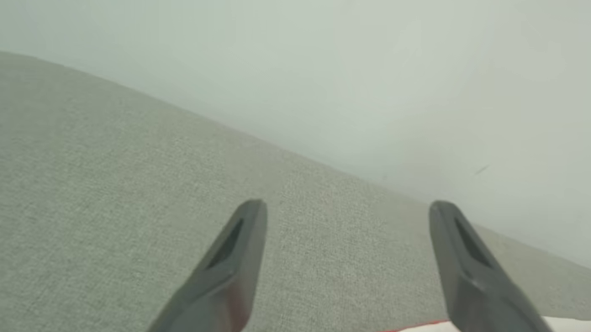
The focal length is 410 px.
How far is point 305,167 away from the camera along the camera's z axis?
0.369 metres

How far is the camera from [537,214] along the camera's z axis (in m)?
0.580

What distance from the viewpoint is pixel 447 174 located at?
57.0 cm

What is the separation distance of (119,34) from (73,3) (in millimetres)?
62

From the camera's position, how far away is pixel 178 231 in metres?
0.243

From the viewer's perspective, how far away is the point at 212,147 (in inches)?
13.48

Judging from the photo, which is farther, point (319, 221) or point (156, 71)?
point (156, 71)

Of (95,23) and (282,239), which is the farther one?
(95,23)

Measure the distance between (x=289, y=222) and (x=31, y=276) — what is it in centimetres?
15.1

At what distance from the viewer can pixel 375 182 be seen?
1.935ft

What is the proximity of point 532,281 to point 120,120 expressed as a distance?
1.234 ft

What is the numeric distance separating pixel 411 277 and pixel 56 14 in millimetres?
529

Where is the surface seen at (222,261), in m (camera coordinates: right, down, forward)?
(-0.015, 0.020, 0.087)

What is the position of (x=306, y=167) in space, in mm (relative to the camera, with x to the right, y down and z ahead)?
(10, 2, 369)

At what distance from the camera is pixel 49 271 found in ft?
0.644

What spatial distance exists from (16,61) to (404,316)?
0.388 m

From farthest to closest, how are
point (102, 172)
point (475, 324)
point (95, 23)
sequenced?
point (95, 23) → point (102, 172) → point (475, 324)

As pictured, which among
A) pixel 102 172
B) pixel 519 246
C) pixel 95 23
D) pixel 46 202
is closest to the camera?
pixel 46 202

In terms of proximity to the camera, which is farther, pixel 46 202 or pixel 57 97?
pixel 57 97

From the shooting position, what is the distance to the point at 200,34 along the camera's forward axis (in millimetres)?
527

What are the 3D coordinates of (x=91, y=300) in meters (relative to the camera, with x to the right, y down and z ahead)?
(-0.094, 0.062, 0.190)

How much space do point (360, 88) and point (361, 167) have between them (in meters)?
0.114

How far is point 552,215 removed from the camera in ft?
1.893
